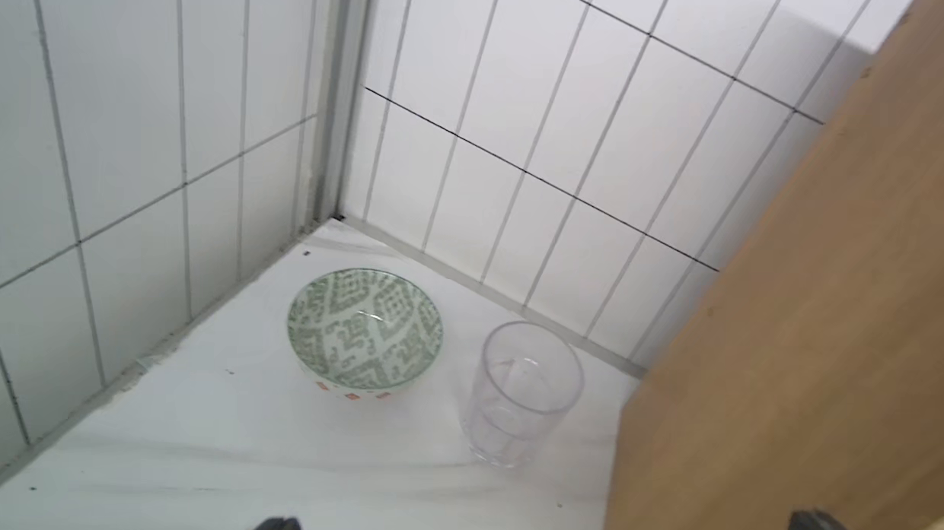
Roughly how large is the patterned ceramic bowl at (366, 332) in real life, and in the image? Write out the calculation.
Real size ≈ 11.1 cm
Edges: (326, 275), (404, 385)
Apparent size = √((404 - 326)² + (385 - 275)²) = 135 px
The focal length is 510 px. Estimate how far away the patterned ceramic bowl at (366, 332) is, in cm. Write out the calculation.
Distance from the camera = focal length × real size / apparent size = 510 × 11.1 / 135 = 41.9 cm
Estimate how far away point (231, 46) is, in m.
0.382
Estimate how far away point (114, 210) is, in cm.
34.4
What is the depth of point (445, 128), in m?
0.521
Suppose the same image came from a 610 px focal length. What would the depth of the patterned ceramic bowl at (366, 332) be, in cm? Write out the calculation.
Distance from the camera = focal length × real size / apparent size = 610 × 11.1 / 135 = 50.2 cm
